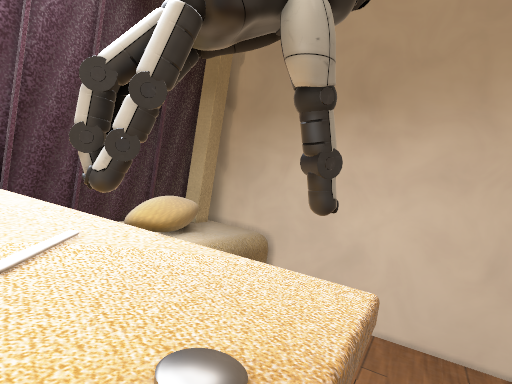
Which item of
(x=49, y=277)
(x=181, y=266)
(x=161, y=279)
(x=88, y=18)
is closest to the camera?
(x=49, y=277)

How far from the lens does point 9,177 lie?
1523mm

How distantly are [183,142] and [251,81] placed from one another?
73.6 cm

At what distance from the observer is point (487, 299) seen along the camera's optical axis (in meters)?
1.957

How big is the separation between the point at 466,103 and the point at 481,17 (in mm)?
511

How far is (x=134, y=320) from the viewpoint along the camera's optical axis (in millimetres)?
337

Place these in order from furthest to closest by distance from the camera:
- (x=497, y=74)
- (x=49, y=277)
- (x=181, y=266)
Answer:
(x=497, y=74) > (x=181, y=266) > (x=49, y=277)

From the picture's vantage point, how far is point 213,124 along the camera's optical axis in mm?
2534

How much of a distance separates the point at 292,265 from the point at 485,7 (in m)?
2.016

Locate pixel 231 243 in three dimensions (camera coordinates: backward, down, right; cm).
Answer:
(-213.2, 32.2, -15.3)

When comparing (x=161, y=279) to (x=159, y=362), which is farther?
(x=161, y=279)

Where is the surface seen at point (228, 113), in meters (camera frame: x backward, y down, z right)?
(-2.787, -0.642, -0.225)

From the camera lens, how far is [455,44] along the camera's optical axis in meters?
2.074

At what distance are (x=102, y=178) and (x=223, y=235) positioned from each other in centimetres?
201.9

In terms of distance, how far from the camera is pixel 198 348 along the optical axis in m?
0.288

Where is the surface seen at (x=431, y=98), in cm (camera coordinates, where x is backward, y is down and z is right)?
(-212.2, -58.3, 109.4)

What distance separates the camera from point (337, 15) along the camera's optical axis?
0.267m

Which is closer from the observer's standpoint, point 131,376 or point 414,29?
point 131,376

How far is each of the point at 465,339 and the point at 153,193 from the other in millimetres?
2122

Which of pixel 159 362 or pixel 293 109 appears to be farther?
pixel 293 109

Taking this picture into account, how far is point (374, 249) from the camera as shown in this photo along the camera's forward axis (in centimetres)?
224.2

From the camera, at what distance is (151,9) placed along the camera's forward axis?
207.2 centimetres

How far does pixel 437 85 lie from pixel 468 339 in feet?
5.025
